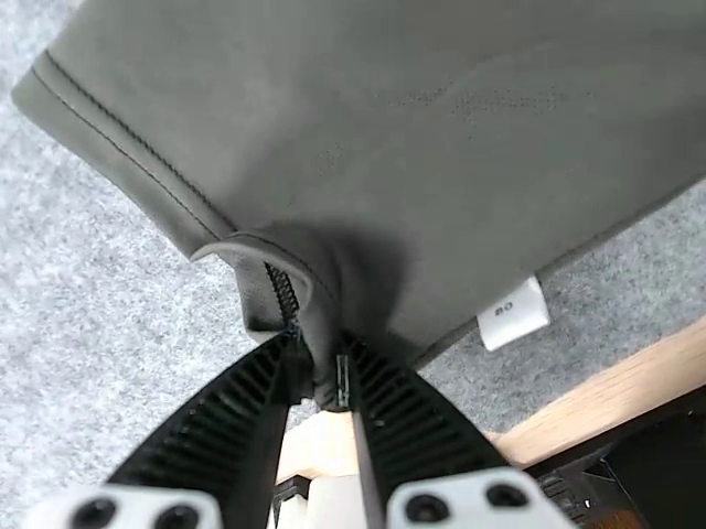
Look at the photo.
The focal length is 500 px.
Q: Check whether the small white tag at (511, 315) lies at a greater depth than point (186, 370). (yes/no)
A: no
